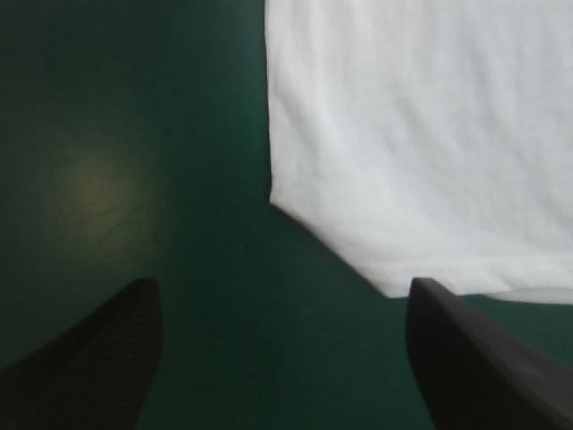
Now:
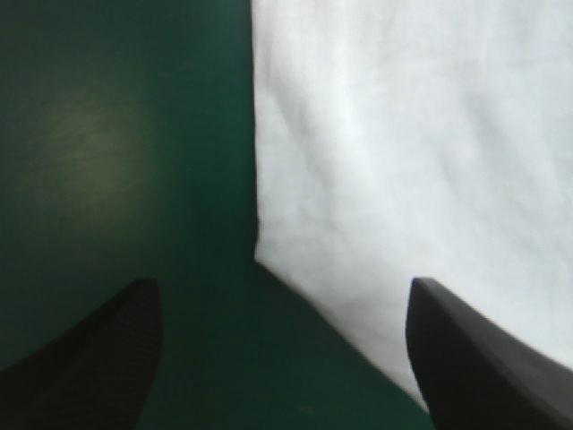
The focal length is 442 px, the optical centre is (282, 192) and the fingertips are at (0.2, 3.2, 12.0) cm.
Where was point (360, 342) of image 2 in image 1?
[338, 249]
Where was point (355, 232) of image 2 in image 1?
[333, 179]
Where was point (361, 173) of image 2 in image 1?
[335, 143]
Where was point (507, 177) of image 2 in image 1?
[427, 147]
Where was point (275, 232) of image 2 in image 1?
[282, 181]
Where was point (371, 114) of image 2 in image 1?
[339, 110]
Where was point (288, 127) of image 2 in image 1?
[289, 119]
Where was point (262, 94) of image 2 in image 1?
[273, 100]
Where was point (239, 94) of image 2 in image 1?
[258, 100]
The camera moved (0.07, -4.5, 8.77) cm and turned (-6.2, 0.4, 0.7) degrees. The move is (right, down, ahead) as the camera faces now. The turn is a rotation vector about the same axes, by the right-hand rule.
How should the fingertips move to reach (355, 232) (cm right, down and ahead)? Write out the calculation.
In image 1: (333, 179)
Lens distortion: small
Corrected for the turn = (333, 179) rotated by (6.2, -0.4, -0.7) degrees = (330, 130)
Shift in y = 130 − 232 = -102 px
Pixels from centre = 130 − 192 = -62 px
Depth = (focal length × move down − pixels from centre × move ahead) / shift = (442 × (-4.5) − (-62) × 8.77) / (-102) = (-1989 − (-543.74)) / (-102) = -1445.26 / (-102) = 14.2 cm
Right of the camera = (x − centre x) × depth / focal length = (355 − 282) × 14.2 / 442 = 2.3 cm
Down from the camera = (y − centre y) × depth / focal length = (232 − 192) × 14.2 / 442 = 1.3 cm
From the fingertips = (right, down, depth) − fingertips = (2.3, 1.3, 14.2) − (0.2, 3.2, 12.0) = (2.1, -1.9, 2.2) cm
Between the fingers? no
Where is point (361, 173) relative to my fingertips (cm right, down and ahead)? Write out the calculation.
In image 1: (335, 143)
Lens distortion: small
Corrected for the turn = (335, 143) rotated by (6.2, -0.4, -0.7) degrees = (332, 93)
Shift in y = 93 − 173 = -80 px
Pixels from centre = 93 − 192 = -99 px
Depth = (focal length × move down − pixels from centre × move ahead) / shift = (442 × (-4.5) − (-99) × 8.77) / (-80) = (-1989 − (-868.23)) / (-80) = -1120.77 / (-80) = 14.0 cm
Right of the camera = (x − centre x) × depth / focal length = (361 − 282) × 14.0 / 442 = 2.5 cm
Down from the camera = (y − centre y) × depth / focal length = (173 − 192) × 14.0 / 442 = -0.6 cm
From the fingertips = (right, down, depth) − fingertips = (2.5, -0.6, 14.0) − (0.2, 3.2, 12.0) = (2.3, -3.8, 2.0) cm
Between the fingers? no
